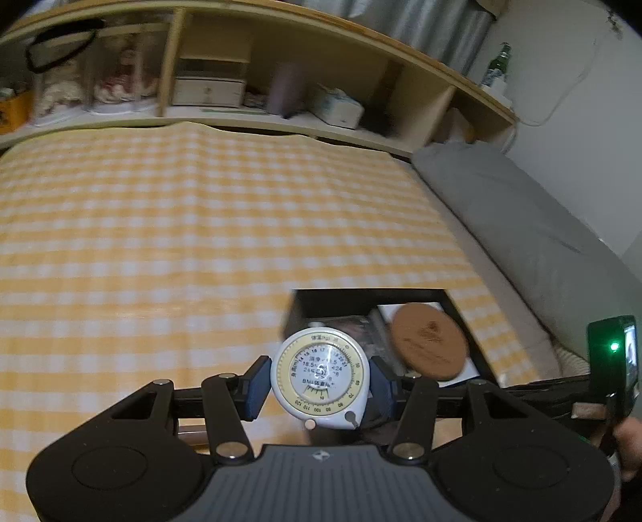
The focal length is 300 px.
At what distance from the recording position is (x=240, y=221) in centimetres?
40.4

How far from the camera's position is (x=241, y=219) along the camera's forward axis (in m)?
0.406

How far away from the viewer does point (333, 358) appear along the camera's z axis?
0.453 feet

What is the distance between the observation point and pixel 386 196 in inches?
22.92

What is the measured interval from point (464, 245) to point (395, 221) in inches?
7.20

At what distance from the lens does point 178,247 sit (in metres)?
0.336

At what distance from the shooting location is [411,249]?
494mm

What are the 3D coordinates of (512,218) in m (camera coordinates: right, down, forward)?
(0.433, -0.169, 0.558)

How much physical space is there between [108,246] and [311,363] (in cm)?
31.2

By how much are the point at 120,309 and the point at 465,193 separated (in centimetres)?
70.8

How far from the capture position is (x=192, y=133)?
47.6cm

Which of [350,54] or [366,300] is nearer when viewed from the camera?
[366,300]

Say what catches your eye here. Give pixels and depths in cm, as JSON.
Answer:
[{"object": "shelf", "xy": [261, 119], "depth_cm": 58.8}]

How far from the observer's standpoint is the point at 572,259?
1.553 feet

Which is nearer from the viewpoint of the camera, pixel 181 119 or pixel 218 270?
pixel 218 270

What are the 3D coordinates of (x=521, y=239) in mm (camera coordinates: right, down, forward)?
(437, -116, 535)

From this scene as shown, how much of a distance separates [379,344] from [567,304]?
0.448 metres
